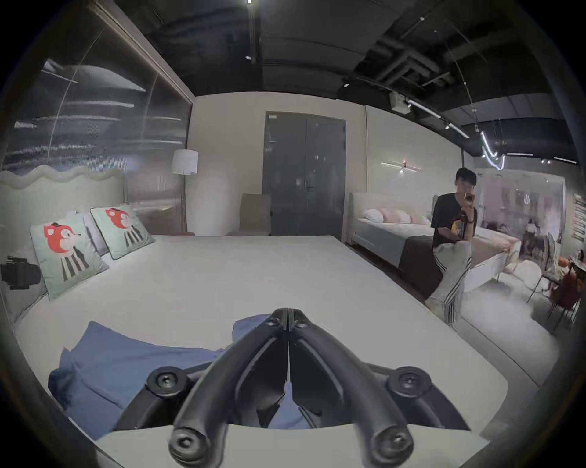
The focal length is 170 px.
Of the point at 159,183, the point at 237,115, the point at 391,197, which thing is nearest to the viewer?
the point at 159,183

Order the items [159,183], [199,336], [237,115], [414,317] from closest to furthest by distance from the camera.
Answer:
[199,336] → [414,317] → [159,183] → [237,115]

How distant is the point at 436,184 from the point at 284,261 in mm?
4413

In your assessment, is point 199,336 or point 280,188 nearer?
point 199,336

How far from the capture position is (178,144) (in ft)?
7.012

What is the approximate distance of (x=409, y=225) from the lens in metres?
2.322

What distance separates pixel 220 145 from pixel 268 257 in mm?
2506

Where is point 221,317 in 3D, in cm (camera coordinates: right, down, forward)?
(-19.9, 22.9, 42.4)

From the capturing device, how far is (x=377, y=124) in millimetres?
2712

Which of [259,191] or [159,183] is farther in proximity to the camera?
[259,191]

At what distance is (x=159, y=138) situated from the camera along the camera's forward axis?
5.253 ft

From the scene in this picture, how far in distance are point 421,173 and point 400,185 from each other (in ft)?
2.511

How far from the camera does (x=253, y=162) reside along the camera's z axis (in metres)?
2.646

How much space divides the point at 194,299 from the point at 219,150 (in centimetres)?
275.2

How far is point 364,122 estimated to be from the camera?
269.3cm

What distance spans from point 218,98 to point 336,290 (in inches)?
137.02

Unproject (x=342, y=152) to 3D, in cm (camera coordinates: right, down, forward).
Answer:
(88.4, -147.3, 279.3)

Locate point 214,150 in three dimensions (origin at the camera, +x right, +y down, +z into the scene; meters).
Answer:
(-1.325, -1.422, 2.499)

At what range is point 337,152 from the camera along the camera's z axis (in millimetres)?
2783

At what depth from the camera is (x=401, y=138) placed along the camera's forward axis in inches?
111.35

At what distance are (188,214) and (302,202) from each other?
6.543ft

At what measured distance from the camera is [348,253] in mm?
1022

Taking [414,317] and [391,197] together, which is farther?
[391,197]
